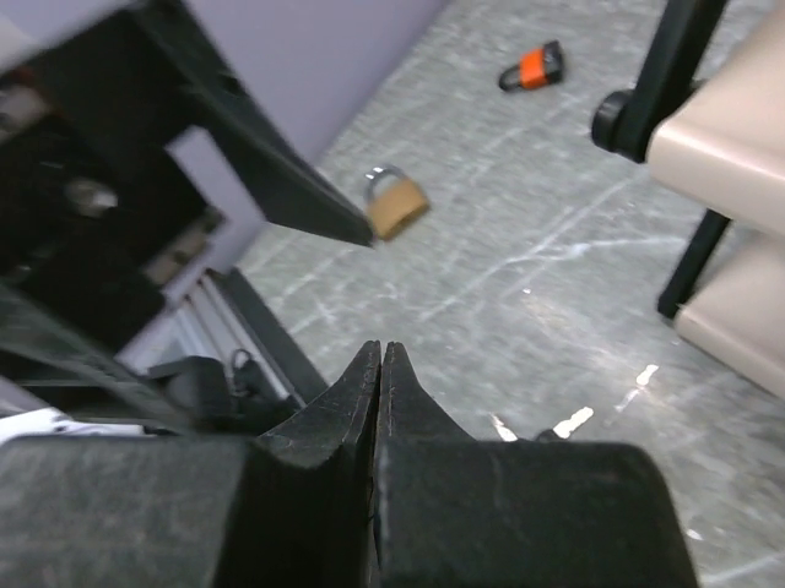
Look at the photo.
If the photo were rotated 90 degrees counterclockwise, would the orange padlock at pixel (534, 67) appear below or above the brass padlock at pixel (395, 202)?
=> above
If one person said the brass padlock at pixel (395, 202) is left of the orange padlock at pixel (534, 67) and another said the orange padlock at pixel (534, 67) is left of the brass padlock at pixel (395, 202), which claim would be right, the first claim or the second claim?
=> the first claim
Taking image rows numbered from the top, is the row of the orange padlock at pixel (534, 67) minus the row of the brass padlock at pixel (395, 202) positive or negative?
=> negative
